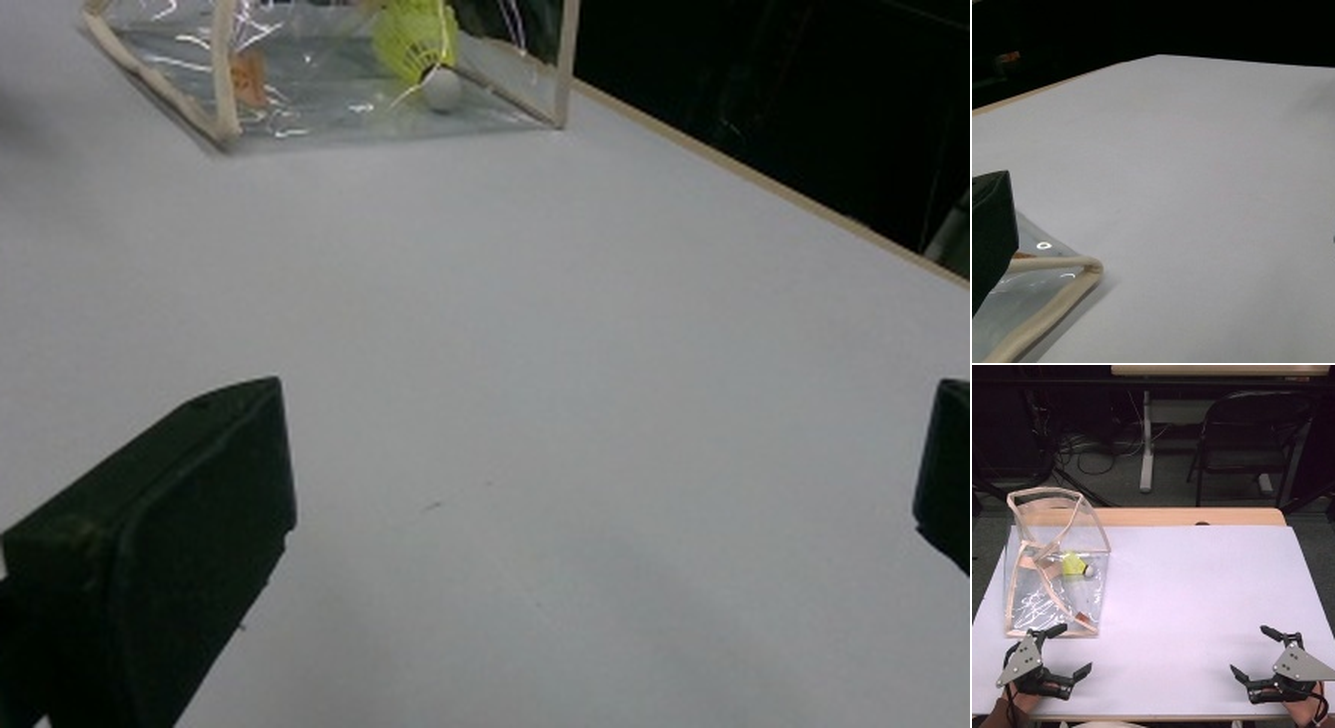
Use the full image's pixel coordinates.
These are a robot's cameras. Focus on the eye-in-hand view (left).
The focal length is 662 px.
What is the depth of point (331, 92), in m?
0.429
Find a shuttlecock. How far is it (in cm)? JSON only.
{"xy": [413, 38], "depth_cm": 45.7}
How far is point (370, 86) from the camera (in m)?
0.456
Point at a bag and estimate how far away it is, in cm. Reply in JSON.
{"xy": [316, 71], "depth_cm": 45.1}
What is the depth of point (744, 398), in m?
0.273
